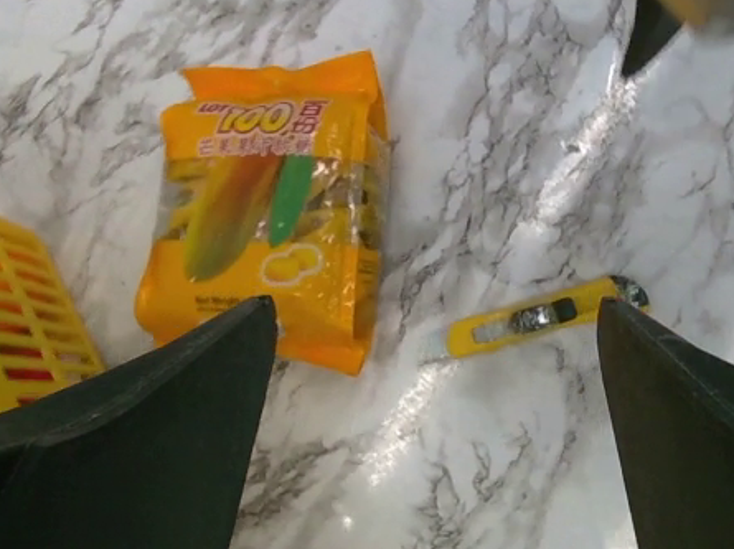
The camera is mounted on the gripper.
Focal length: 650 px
Which way to the orange snack packet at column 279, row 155 from the tool tip, left or right?
Left.
The basket at column 7, row 333 closer than 20 cm to the fingertips? Return a boolean.
False
In which direction and by how much should the end effector translate sideways to align with the yellow utility knife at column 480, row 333? A rough figure will do.
Right by 2 cm.
In the approach direction, what's the distance between the fingertips and the orange snack packet? A rough figure will do.
About 19 cm.
